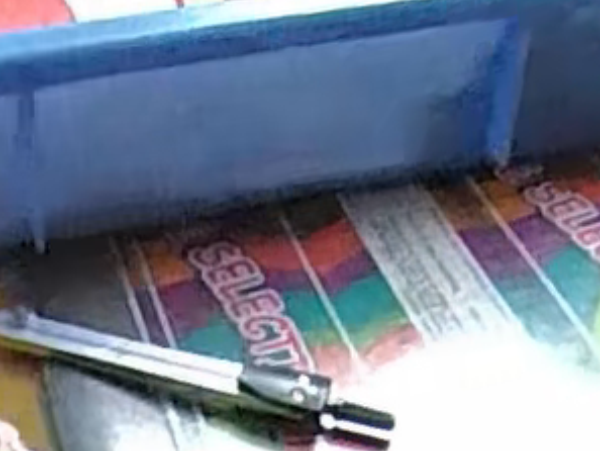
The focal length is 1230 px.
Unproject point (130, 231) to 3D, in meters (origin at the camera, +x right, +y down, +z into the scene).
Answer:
(-0.052, 0.002, 0.378)

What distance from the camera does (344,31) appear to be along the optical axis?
341 mm

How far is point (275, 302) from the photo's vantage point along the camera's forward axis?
35.5 cm

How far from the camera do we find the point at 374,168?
1.287 ft

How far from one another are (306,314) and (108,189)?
6.9 centimetres

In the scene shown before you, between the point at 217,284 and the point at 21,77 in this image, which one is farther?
the point at 217,284

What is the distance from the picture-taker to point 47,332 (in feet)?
1.079

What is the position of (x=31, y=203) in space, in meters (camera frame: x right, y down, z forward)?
(-0.078, -0.007, 0.357)

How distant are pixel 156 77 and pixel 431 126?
9.8 cm

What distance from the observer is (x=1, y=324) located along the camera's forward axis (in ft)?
1.084

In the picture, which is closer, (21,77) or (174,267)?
(21,77)

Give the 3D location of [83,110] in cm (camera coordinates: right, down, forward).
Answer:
(-5.9, -3.1, 33.3)

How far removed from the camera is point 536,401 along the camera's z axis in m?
0.332

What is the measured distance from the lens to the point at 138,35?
0.318m

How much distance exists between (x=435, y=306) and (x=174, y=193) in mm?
86

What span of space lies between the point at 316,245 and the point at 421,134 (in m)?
0.049

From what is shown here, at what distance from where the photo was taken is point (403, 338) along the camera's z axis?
34.5 centimetres

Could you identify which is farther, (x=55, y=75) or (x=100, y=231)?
(x=100, y=231)

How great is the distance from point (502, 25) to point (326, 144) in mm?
65

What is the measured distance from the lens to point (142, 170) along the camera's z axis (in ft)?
1.185

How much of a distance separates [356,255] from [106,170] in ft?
0.265
